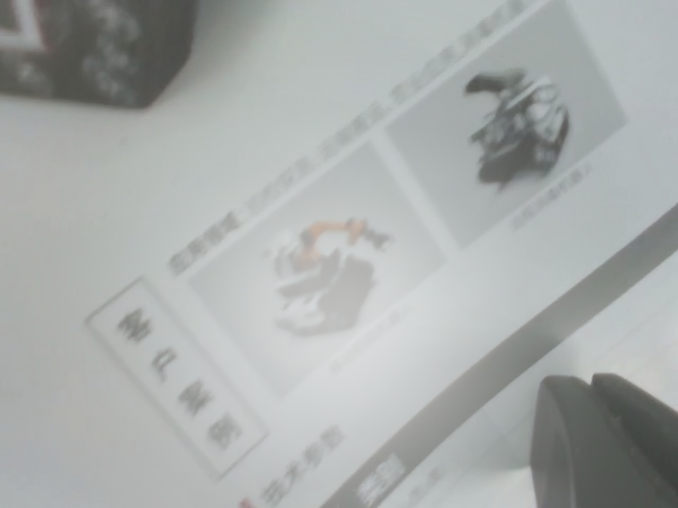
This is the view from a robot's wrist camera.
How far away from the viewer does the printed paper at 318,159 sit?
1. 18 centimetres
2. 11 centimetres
2
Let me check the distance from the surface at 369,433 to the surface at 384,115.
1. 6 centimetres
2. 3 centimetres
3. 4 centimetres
1
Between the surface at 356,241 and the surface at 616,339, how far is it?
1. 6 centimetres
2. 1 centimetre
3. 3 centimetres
1
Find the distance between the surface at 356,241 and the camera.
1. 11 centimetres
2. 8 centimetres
1
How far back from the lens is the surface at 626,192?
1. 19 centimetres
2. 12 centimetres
2
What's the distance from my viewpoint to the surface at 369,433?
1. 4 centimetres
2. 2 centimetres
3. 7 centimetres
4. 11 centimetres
4
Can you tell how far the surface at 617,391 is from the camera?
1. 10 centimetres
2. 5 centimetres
1
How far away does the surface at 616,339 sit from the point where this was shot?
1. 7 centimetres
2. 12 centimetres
2
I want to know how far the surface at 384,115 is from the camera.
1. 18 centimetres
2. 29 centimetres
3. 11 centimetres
3
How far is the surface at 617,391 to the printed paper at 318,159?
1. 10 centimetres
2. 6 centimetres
2
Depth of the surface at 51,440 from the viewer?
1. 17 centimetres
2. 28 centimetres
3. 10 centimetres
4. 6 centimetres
3
